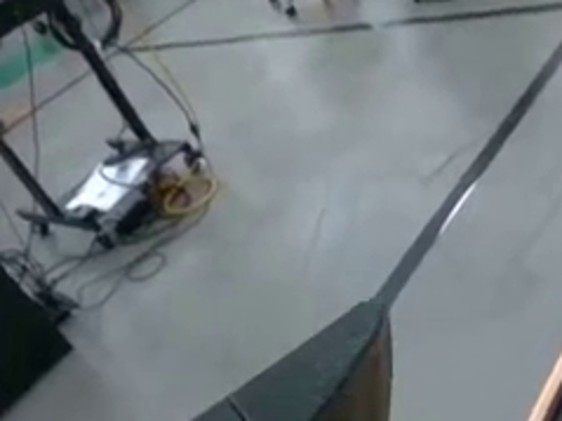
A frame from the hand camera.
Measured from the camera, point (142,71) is 4.8 metres away.
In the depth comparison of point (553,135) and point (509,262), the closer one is point (509,262).
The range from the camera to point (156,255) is 3.0 metres.
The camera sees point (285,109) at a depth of 3.6 metres.
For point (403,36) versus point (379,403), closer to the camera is point (379,403).
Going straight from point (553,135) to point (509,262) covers 0.6 metres.
